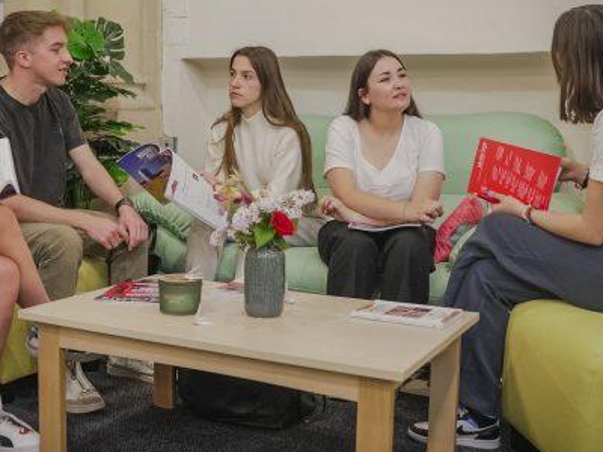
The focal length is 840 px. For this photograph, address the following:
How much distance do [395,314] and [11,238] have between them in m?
1.02

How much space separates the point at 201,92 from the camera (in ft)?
13.9

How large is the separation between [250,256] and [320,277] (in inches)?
32.1

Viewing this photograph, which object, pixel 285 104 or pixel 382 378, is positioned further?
pixel 285 104

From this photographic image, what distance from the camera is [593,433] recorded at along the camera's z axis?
1.82 m

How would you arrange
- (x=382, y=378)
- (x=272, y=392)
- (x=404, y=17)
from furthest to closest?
(x=404, y=17) > (x=272, y=392) > (x=382, y=378)

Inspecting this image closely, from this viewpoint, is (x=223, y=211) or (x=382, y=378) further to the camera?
(x=223, y=211)

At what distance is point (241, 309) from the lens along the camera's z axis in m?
2.15

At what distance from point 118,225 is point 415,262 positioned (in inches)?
38.8

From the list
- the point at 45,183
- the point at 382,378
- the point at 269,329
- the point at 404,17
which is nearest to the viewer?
the point at 382,378

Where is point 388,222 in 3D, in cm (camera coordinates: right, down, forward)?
(29, -1, 279)

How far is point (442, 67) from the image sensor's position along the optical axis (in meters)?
3.69

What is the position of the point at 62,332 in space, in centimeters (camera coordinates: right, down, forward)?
(-58, 26, 203)

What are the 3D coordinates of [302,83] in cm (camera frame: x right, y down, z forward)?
(0, -68, 400)

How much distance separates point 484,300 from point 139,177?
1.18m

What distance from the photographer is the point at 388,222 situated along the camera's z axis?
2.79 meters

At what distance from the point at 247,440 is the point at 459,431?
0.56m

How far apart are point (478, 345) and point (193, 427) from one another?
81 centimetres

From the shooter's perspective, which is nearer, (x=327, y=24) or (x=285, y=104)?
(x=285, y=104)

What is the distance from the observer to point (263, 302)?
2.03 m

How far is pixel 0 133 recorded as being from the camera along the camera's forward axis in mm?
2546

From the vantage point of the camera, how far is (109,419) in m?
2.41

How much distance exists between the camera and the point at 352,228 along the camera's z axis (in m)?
2.81
